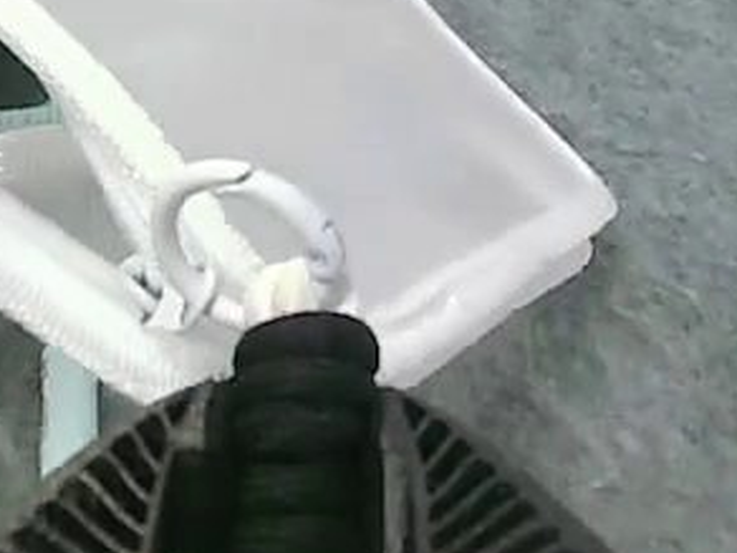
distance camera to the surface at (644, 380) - 12.4 inches
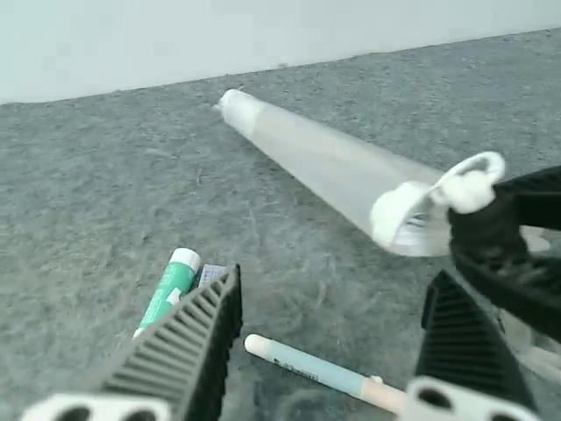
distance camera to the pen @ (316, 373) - 8.3 inches
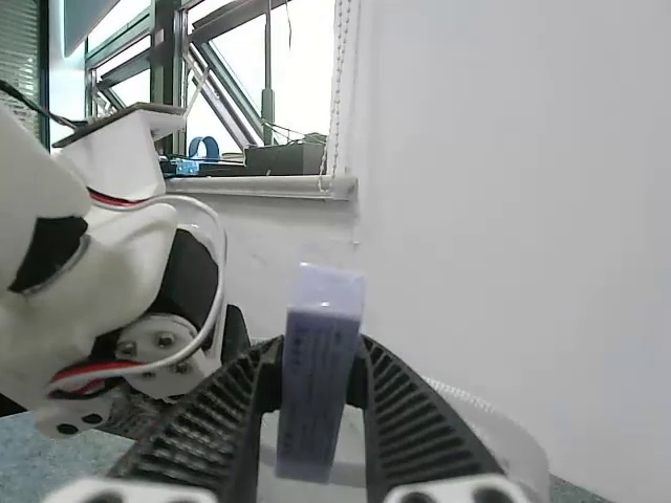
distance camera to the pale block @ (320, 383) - 4.7 inches
